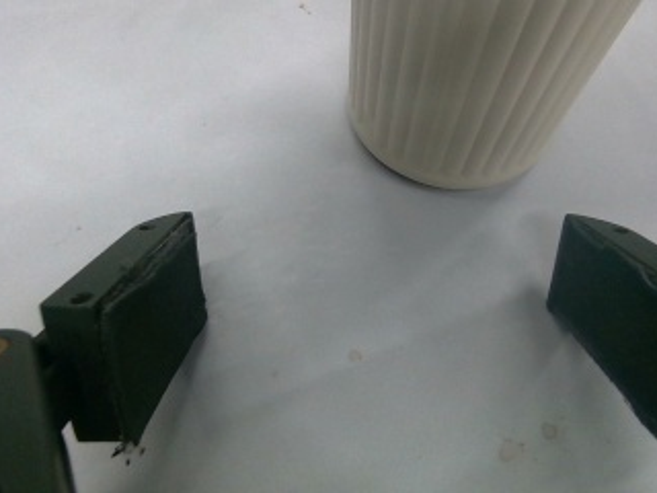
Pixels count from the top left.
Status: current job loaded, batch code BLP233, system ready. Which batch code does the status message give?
BLP233
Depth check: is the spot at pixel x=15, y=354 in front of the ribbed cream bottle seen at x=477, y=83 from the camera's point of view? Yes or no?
yes
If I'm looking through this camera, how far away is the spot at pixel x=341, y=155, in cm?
12.3 centimeters
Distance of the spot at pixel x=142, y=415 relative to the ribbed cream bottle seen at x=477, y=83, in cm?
8.5 centimeters
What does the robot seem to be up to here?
It seems to be approaching a ribbed cream object, perhaps to pick it up.
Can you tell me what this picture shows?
Two dark gripper fingers are spread apart over a whitish, lightly stained surface, with the lower part of a ribbed cream object standing near the top.
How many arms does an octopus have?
Eight arms
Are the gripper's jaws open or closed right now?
They are open.
